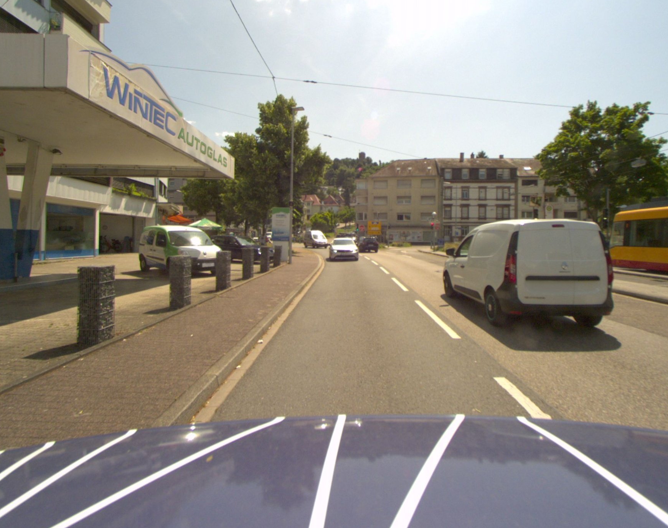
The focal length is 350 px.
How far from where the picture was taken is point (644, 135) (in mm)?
21281

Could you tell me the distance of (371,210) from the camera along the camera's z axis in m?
63.5

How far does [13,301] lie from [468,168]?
6251 cm

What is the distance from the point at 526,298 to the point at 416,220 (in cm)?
5876

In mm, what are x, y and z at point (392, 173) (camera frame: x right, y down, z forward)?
(10922, -16809, 63017)

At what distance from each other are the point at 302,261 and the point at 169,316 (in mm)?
15099

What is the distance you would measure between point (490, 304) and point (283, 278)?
8700 mm

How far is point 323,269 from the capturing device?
58.2 ft

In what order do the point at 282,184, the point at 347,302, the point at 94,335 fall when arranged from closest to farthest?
1. the point at 94,335
2. the point at 347,302
3. the point at 282,184

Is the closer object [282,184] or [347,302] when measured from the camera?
[347,302]

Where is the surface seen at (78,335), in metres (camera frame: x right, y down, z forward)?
(-3.95, 1.09, 5.61)

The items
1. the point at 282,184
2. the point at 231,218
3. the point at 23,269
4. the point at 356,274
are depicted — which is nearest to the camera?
the point at 23,269

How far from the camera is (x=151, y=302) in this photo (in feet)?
27.3

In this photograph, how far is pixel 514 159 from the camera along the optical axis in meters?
63.1

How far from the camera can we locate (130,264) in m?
18.0

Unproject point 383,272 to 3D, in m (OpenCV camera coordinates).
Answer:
(2.23, 0.34, 15.34)

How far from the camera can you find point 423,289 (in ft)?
34.9

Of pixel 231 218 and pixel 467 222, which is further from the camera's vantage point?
pixel 467 222

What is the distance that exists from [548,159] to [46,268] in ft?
107

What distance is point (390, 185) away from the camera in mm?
62351

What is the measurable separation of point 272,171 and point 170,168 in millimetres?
15807

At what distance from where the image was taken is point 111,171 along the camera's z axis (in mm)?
12853

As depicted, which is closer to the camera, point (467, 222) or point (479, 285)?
point (479, 285)
